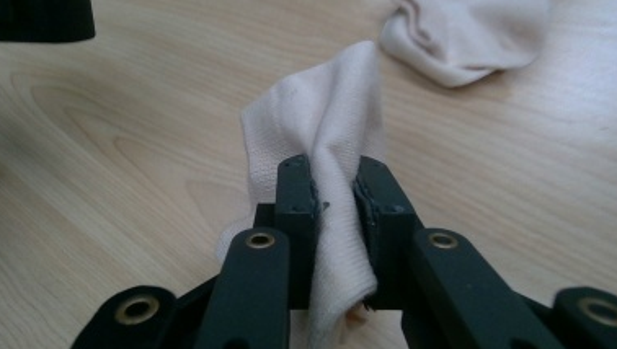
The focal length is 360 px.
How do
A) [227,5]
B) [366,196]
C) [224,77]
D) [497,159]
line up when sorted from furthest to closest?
[227,5] > [224,77] > [497,159] > [366,196]

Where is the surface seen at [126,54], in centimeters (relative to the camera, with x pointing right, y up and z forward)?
(-12.8, 8.4, 24.3)

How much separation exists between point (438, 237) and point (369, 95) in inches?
2.10

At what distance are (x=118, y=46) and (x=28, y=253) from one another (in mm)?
156

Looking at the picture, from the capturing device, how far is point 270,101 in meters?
0.12

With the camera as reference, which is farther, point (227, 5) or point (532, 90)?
point (227, 5)

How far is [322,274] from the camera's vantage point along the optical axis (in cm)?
7.5

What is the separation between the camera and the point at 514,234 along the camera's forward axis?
5.88 inches

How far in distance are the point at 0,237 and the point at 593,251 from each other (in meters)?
0.26

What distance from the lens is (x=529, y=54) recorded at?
19.0 cm

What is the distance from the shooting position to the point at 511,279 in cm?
14.0

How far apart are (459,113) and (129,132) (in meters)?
0.18

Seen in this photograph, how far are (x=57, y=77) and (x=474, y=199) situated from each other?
10.51 inches

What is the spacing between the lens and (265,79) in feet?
0.71

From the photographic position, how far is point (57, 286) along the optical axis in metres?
0.15

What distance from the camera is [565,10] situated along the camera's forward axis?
230 mm

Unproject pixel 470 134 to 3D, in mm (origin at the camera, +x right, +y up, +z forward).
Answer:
(82, 20, 180)

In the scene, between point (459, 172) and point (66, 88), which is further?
point (66, 88)

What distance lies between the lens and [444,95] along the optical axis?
0.644 ft

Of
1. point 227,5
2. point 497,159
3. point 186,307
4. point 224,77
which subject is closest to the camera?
point 186,307

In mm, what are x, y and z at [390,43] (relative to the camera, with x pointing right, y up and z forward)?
(50, 80, 213)

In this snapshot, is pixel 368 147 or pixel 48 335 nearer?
pixel 368 147

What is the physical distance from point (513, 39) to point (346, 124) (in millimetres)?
155
